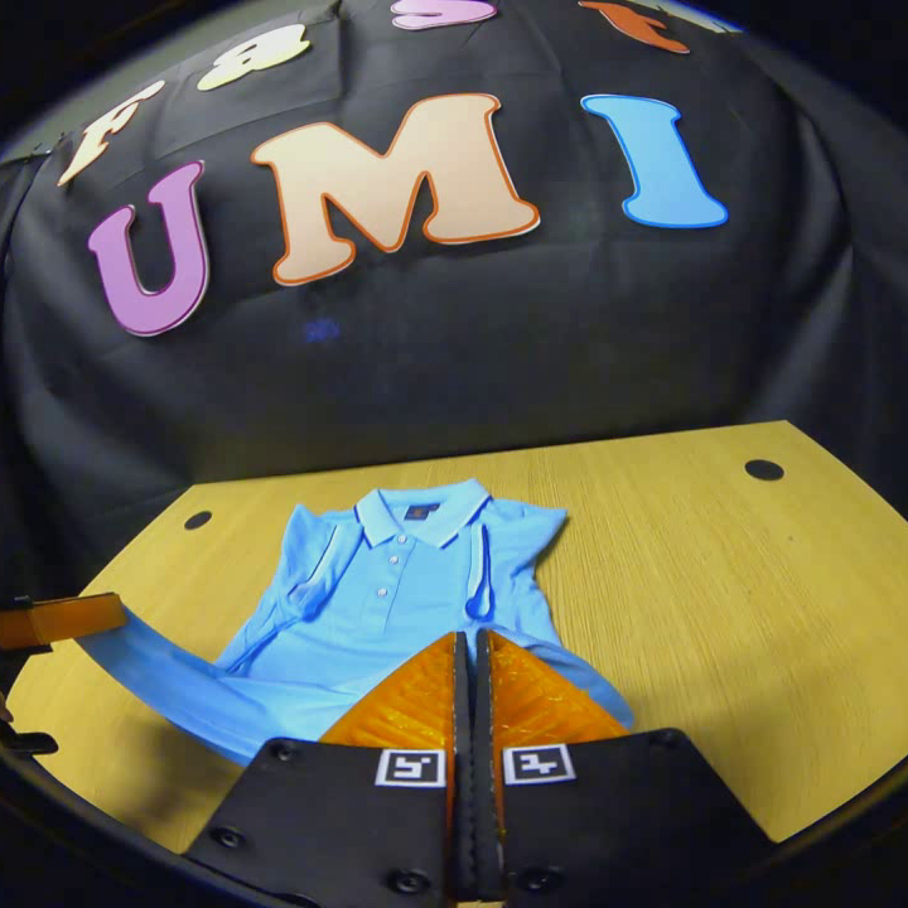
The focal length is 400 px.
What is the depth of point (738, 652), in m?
0.23
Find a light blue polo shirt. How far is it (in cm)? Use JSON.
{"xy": [402, 569], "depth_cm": 39.5}
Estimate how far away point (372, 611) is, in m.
0.35
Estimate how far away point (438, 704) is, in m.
0.09
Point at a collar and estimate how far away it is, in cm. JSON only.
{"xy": [464, 496], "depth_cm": 48.9}
